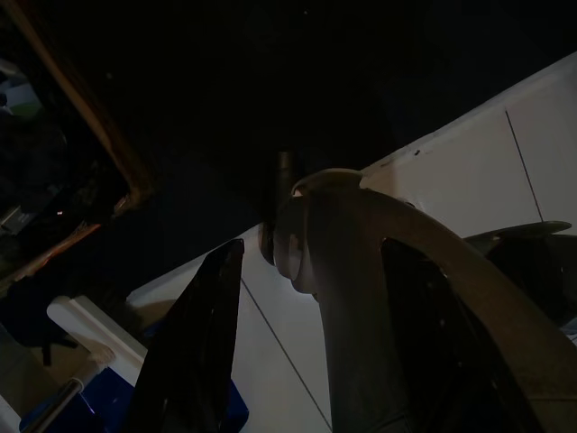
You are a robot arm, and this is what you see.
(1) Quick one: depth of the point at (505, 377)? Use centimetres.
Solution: 6.5 cm
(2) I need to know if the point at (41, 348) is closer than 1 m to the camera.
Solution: yes
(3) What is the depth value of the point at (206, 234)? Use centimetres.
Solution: 66.3 cm
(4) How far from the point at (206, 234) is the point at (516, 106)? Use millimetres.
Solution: 632 mm
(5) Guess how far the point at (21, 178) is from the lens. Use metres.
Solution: 0.478 m
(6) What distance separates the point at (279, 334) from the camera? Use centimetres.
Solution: 70.9 cm
